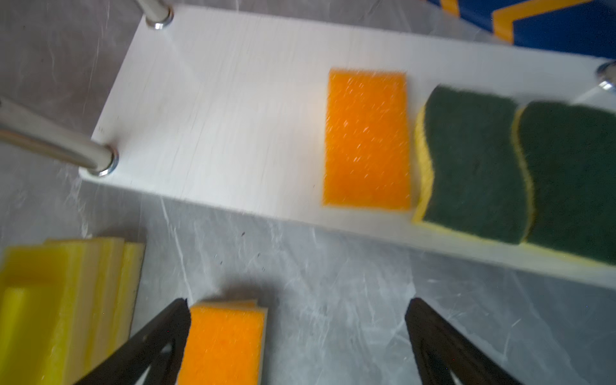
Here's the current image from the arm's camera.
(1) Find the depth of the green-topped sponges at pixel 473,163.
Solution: 16.5 cm.
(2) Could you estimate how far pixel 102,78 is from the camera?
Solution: 30.5 cm.
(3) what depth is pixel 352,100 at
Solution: 18.7 cm.
